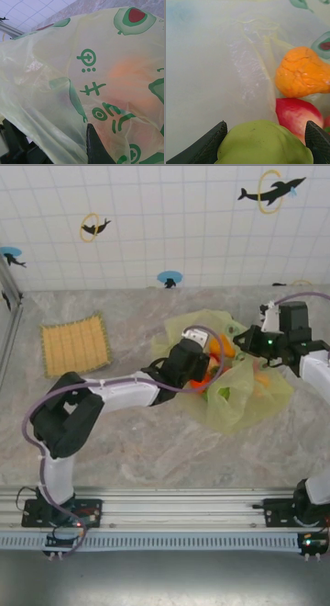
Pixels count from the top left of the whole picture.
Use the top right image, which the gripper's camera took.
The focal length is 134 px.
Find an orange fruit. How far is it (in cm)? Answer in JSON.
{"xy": [307, 73], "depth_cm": 14.7}
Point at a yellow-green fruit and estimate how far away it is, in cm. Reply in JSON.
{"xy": [264, 143], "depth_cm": 6.9}
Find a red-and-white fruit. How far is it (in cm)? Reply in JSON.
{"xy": [297, 114], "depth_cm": 14.4}
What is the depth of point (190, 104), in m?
0.22
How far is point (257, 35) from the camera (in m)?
0.31
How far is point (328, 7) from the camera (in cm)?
35.7
